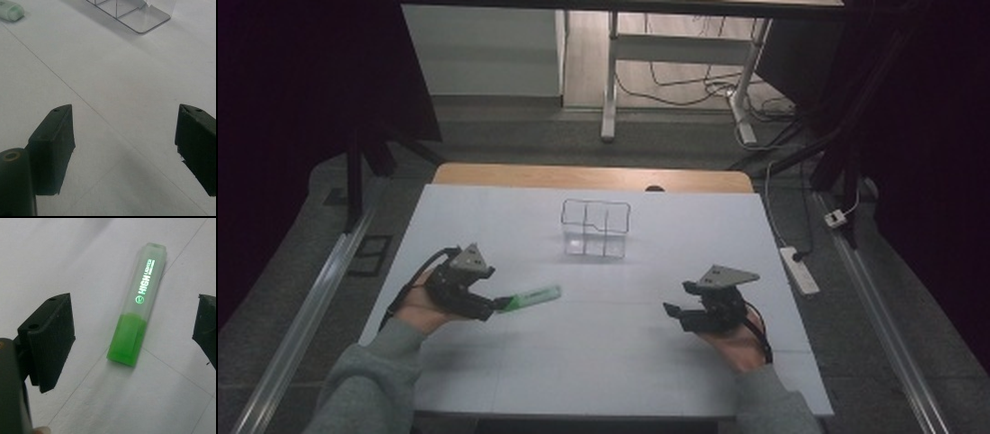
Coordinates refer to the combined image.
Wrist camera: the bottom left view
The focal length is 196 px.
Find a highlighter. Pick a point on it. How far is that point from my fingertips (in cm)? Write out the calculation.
Where the fingertips would meet: at (130, 317), depth ≈ 10.8 cm
Highlighter: at (138, 308), depth ≈ 16.9 cm
Ahead = object depth - fingertip depth = 16.9 - 10.8 = 6.1 cm
Right of the fingertips ≈ 1.0 cm
Down from the fingertips ≈ -1.1 cm
Total distance = √(ahead² + right² + down²) = √(6.1² + 1.0² + (-1.1)²) = 6.3 cm
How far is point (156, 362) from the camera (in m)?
0.17
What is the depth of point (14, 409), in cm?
5.0
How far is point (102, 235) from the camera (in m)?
0.21
